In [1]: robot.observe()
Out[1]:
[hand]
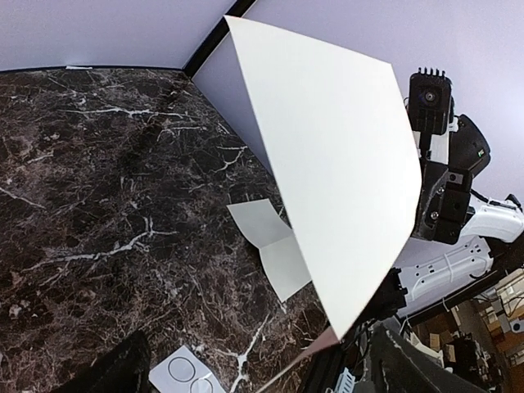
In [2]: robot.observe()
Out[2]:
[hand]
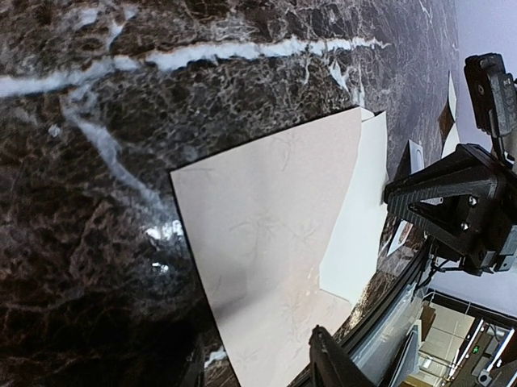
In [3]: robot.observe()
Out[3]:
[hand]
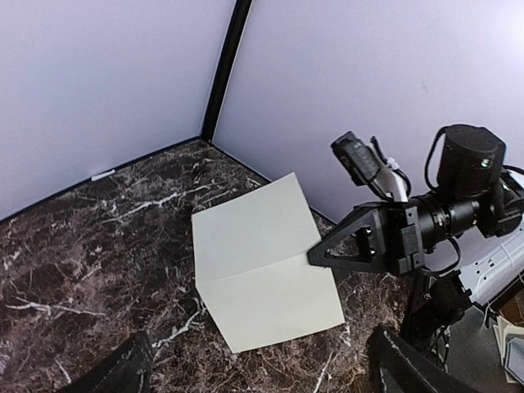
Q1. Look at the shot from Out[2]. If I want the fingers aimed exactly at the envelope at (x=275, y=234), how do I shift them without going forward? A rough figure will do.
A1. 7 mm right, 27 mm up

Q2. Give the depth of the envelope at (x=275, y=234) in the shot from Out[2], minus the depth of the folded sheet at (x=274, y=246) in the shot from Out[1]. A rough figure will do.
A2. -416 mm

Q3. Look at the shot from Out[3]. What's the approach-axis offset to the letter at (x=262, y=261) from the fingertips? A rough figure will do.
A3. approx. 165 mm

